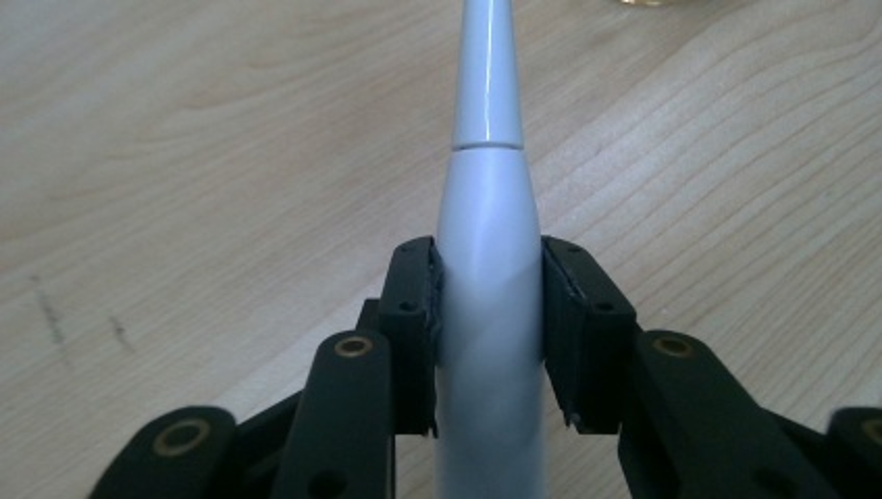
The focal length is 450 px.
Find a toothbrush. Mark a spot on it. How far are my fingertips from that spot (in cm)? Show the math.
Where the fingertips would meet: at (479, 279), depth: about 11.4 cm
Toothbrush: at (485, 258), depth: about 9.0 cm
Forward = object depth - fingertip depth = 9.0 - 11.4 = -2.4 cm
Right of the fingertips: about -0.1 cm
Down from the fingertips: about -0.6 cm
Straight-line distance = sqrt(forward^2 + right^2 + down^2) = sqrt((-2.4)^2 + (-0.1)^2 + (-0.6)^2) = 2.5 cm
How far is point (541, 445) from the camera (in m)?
0.096
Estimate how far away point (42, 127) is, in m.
0.183
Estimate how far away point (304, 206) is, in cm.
16.7
